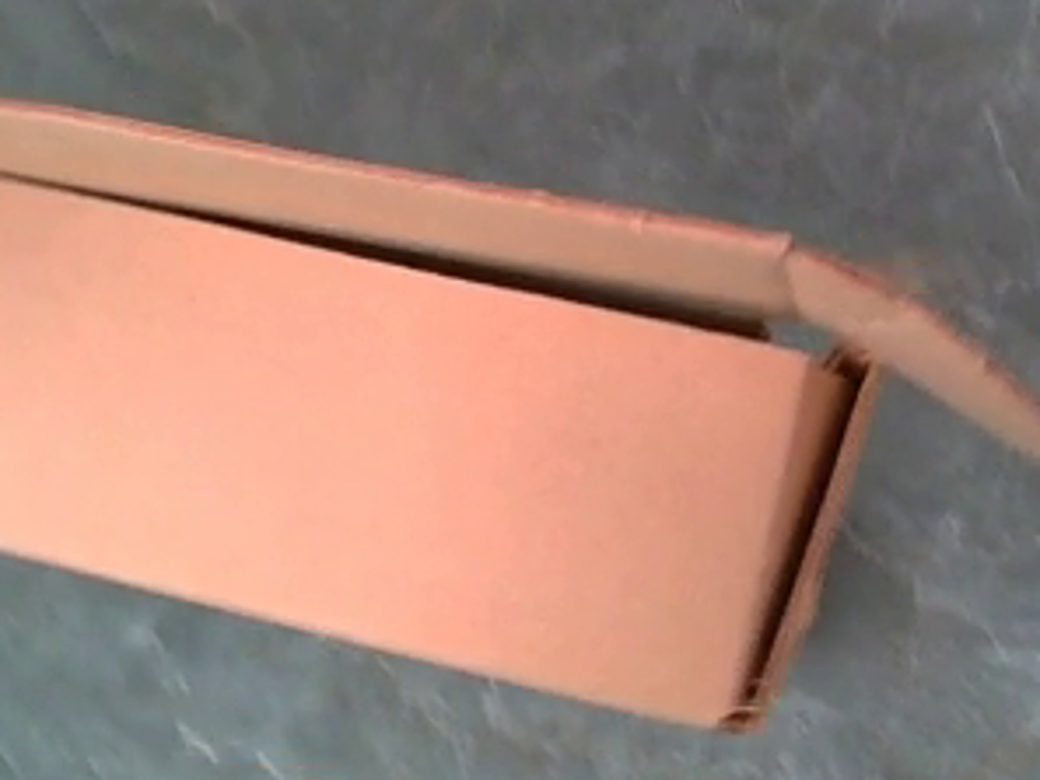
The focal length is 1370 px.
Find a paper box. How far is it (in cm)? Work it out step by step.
Location: (453, 421)
Edges: (260, 612), (339, 161)
Apparent size = √((339 - 260)² + (612 - 161)²) = 458 px
Real size ≈ 4.7 cm
Depth = focal length × real size / apparent size = 1370 × 4.7 / 458 = 14.1 cm
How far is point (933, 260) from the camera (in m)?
0.274
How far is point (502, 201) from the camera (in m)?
0.129
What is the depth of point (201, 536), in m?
0.142
